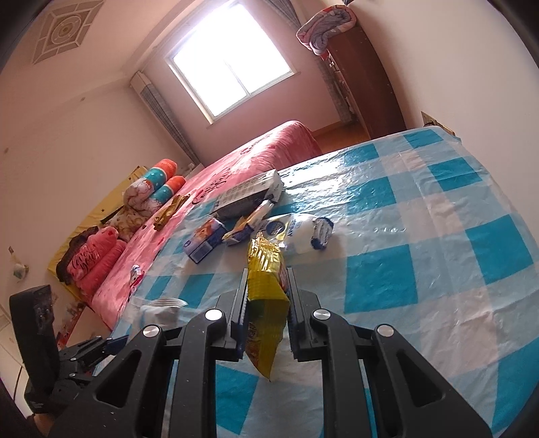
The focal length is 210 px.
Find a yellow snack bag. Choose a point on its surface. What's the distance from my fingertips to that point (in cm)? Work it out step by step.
Where the fingertips would meet: at (273, 280), depth ≈ 12.9 cm
Yellow snack bag: at (266, 277), depth ≈ 9.3 cm
Ahead = object depth − fingertip depth = 9.3 − 12.9 = -3.6 cm
Right of the fingertips ≈ -0.3 cm
Down from the fingertips ≈ -1.2 cm
Total distance = √(ahead² + right² + down²) = √((-3.6)² + (-0.3)² + (-1.2)²) = 3.8 cm
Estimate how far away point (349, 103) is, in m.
1.867
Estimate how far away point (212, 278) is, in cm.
25.6
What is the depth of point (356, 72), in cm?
103.6
